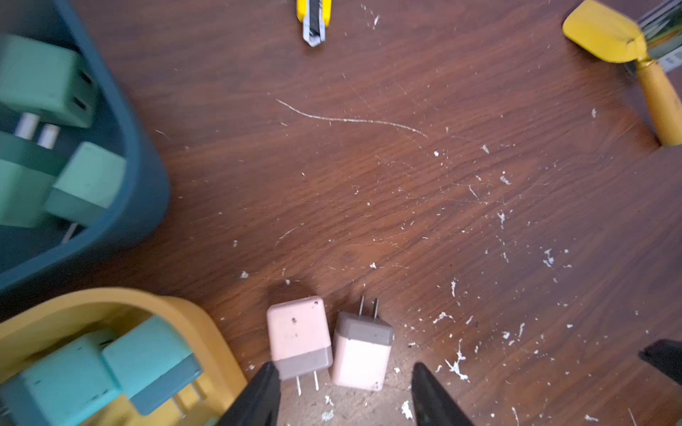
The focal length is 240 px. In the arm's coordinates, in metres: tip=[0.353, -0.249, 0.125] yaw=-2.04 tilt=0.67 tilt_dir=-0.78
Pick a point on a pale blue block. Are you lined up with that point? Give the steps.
Pale blue block: at (72, 386)
Going straight down, the gripper lands at: (316, 326)
Offset right in the image ≈ -0.136 m
Offset up in the image ≈ -0.024 m
Image right, in the arm's axes = (cos(yaw), sin(yaw)) = (cos(-2.04), sin(-2.04)) = (-0.452, -0.892)
Image up, in the arm's axes = (-sin(yaw), cos(yaw)) = (0.892, -0.452)
Move = offset right * image right + offset up * image up = -0.136 * (-0.452, -0.892) + (-0.024) * (0.892, -0.452) = (0.040, 0.132) m
Target = tip + move = (0.353, -0.249) + (0.040, 0.132) = (0.393, -0.117) m
Distance to move = sqrt(0.040^2 + 0.132^2) = 0.138 m
Lined up (within 0.02 m)? 0.138 >= 0.02, so no
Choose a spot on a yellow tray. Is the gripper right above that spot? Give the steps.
Yellow tray: at (96, 304)
Going straight down, the gripper lands at: (316, 326)
Offset right in the image ≈ -0.108 m
Offset up in the image ≈ 0.021 m
Image right, in the arm's axes = (cos(yaw), sin(yaw)) = (cos(-2.04), sin(-2.04)) = (-0.452, -0.892)
Image up, in the arm's axes = (-sin(yaw), cos(yaw)) = (0.892, -0.452)
Move = offset right * image right + offset up * image up = -0.108 * (-0.452, -0.892) + 0.021 * (0.892, -0.452) = (0.068, 0.087) m
Target = tip + move = (0.353, -0.249) + (0.068, 0.087) = (0.421, -0.162) m
Distance to move = sqrt(0.068^2 + 0.087^2) = 0.110 m
Lined up (within 0.02 m)? 0.110 >= 0.02, so no
